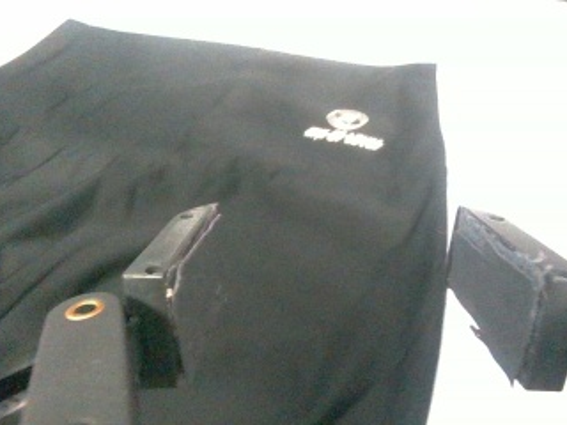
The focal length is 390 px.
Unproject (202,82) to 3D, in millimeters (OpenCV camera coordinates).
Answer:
(-59, -96, 286)

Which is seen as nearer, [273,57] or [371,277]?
[371,277]

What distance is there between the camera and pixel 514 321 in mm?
71

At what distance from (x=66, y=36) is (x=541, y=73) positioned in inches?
14.89

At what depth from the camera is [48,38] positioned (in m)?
0.336

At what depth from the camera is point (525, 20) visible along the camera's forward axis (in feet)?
1.067

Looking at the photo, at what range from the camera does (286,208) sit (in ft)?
0.719

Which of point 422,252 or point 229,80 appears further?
point 229,80

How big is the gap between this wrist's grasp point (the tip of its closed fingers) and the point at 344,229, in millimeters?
99

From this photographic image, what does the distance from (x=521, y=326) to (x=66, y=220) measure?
234 mm

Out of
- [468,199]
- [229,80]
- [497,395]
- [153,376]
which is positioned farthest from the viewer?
[229,80]

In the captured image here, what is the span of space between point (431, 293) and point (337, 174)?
3.38 inches

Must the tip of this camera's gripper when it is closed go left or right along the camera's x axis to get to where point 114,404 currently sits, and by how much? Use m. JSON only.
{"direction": "left", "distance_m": 0.034}

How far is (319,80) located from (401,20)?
9.8 centimetres

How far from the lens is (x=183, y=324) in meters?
0.073

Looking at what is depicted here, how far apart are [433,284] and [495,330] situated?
0.371ft

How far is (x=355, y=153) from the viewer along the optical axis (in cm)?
23.7

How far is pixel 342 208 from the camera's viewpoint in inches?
8.49

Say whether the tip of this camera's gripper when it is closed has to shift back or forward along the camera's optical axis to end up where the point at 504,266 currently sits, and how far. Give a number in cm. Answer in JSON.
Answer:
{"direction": "back", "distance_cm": 3.7}

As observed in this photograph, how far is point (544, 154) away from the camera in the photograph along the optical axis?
22.3cm

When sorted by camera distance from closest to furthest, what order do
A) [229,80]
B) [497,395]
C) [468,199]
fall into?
[497,395] < [468,199] < [229,80]

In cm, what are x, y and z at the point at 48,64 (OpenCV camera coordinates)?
(-18.9, -11.9, 31.5)

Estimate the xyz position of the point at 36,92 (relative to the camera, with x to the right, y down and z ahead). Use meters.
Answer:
(-0.187, -0.091, 0.296)

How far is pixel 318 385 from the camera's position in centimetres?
16.8

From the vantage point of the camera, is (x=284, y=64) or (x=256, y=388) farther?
(x=284, y=64)

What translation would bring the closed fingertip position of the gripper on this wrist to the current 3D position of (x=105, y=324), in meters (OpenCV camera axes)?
(-0.042, 0.012, -0.049)

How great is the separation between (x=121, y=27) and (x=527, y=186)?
33.7 centimetres
